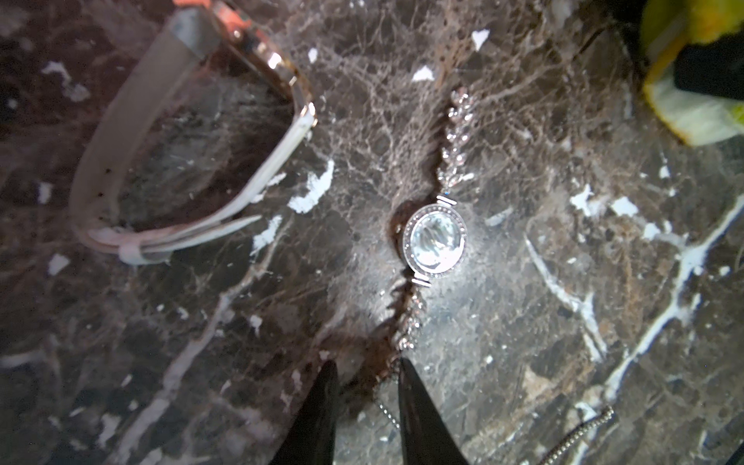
- Where is the silver round-dial watch at column 434, row 241 left-right relative to the gripper fingers, and how far? Roughly is fine.
- Right 1 inch.
- I want to know how far the silver round-dial watch at column 434, row 241 is from the camera. Roughly is fine.
- 4 inches.
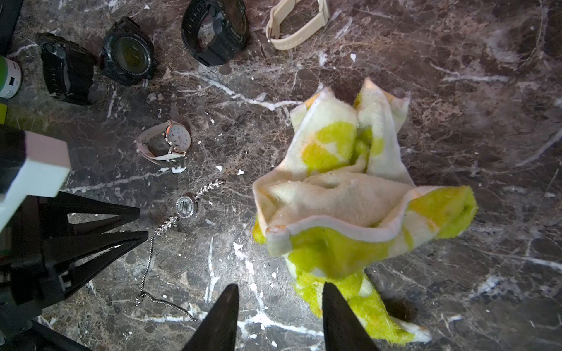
- Where is the white-strapped watch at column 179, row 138 left-right relative to the gripper fingers, and how far? Roughly is fine.
- Left 5 inches.
- I want to know how far the crumpled yellow-and-white cloth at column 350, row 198 is from the camera. Roughly is fine.
- 5 inches.
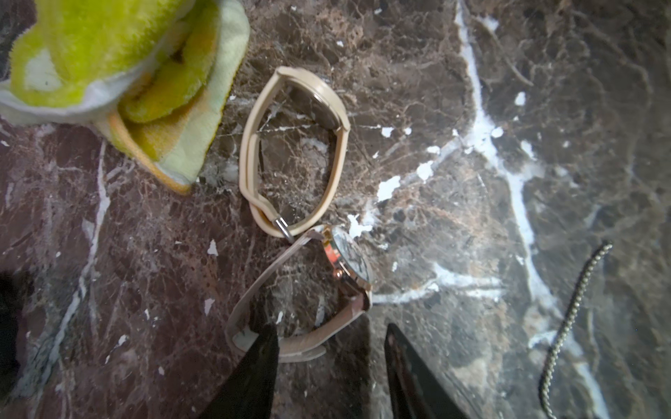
- I want to know how far the pinkish strap at column 336, row 323 is from the camera. Roughly is fine.
- 4 inches.
